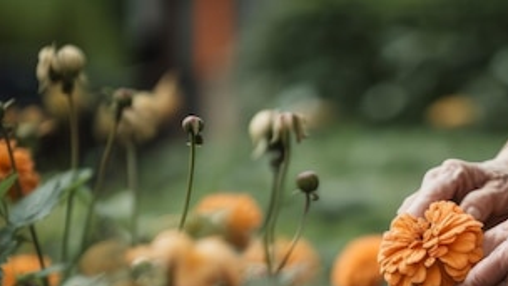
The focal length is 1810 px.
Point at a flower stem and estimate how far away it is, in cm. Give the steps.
Location: (72, 169)
Edges: (66, 258), (72, 92)
Apparent size = √((72 − 66)² + (258 − 92)²) = 166 px
Real size ≈ 12.9 cm
Depth = focal length × real size / apparent size = 1810 × 12.9 / 166 = 140.7 cm
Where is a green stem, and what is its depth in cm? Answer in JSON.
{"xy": [32, 228], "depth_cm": 133.5}
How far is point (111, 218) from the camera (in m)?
1.521
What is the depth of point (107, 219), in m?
1.524
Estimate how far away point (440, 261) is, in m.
1.216
